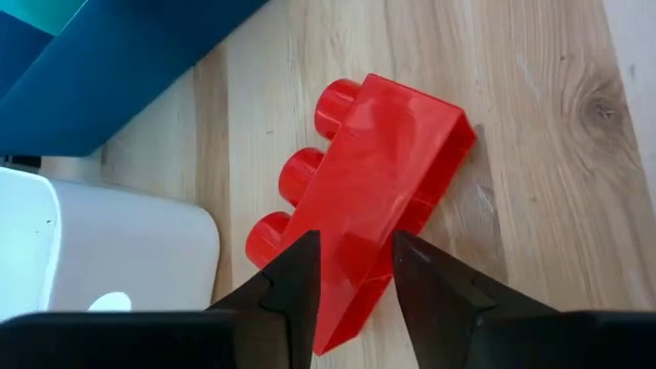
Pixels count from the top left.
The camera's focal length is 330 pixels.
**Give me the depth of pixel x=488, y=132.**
Maybe 12.7 cm.

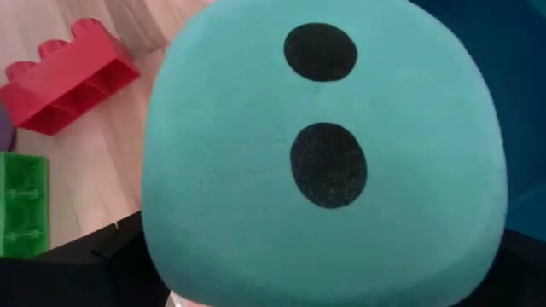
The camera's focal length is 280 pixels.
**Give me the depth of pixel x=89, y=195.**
Maybe 22.9 cm.

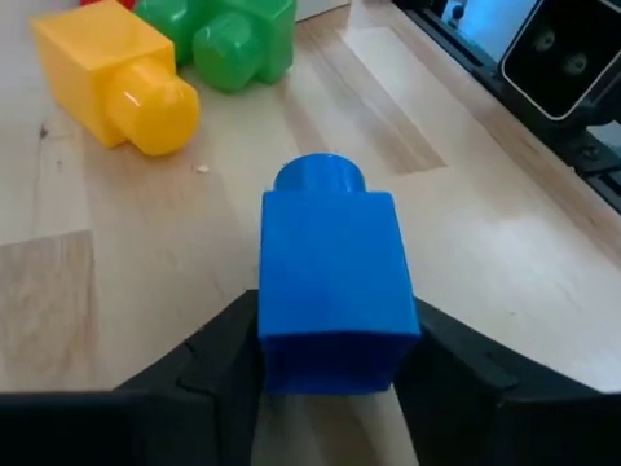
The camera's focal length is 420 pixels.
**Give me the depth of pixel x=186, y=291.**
Maybe 11.5 cm.

